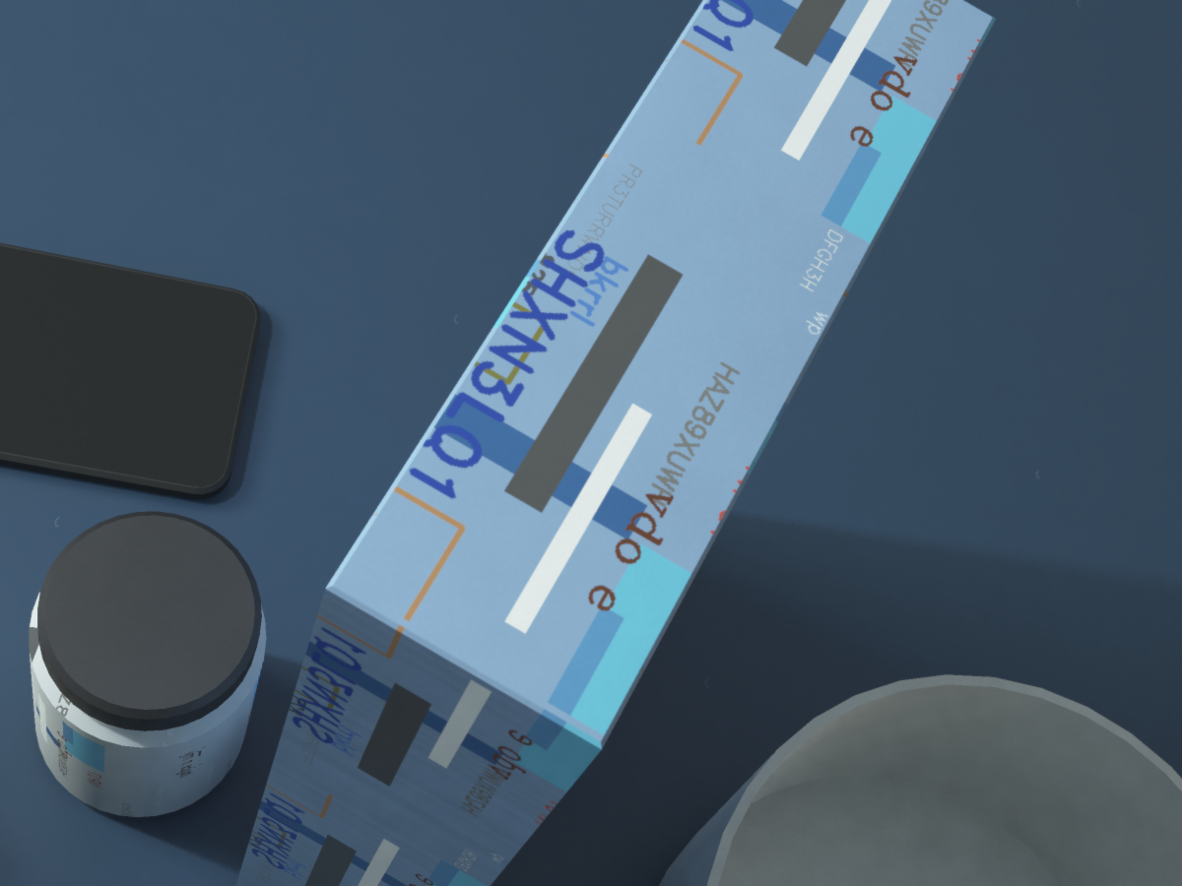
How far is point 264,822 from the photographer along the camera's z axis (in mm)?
477

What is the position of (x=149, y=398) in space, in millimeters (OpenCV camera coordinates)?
(-144, -15, 669)

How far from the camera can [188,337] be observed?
0.68 metres

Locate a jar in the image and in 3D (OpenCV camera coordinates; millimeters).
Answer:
(145, 663), at (-117, 58, 536)

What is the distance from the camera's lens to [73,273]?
0.68 meters

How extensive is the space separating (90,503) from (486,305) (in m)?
0.15

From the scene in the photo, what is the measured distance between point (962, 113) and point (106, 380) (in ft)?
1.15

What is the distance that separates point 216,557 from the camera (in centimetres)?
55.3

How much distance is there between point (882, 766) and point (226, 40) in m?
0.35

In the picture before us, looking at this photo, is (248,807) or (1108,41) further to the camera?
(1108,41)

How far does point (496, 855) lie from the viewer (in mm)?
412

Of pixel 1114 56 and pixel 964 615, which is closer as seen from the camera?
pixel 964 615

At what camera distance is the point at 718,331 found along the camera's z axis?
374mm

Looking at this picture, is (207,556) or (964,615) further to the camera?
(964,615)

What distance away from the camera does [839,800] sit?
66.9cm

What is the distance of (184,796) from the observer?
608 millimetres

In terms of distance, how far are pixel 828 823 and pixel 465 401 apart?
1.144 ft

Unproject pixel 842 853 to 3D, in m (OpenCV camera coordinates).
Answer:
(0.081, 0.133, 0.662)
